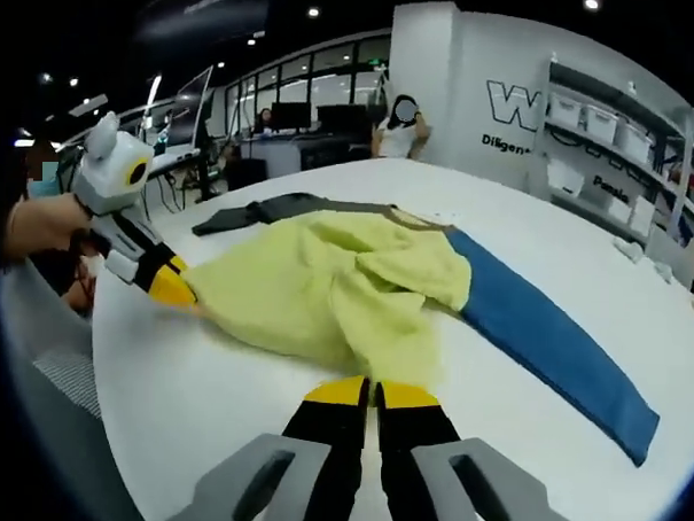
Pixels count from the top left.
What is the depth value of the blue sleeve located at 550,331? A rough figure will do. -> 0.2 meters.
Can you estimate how far the point at 234,413 is from the point at 216,169? A rough figure will do. -> 4.7 meters.
What depth does the camera see the point at 268,71 at? A rough figure will do. -> 3.9 meters.
Of the point at 234,413 and the point at 216,169, is the latter farther from the camera? -> Yep.
Which is more close to camera, the point at 392,87 or the point at 447,355? -> The point at 447,355.
Can you estimate how far the point at 530,214 is from the point at 392,87? A rough figure will do. -> 2.2 meters.
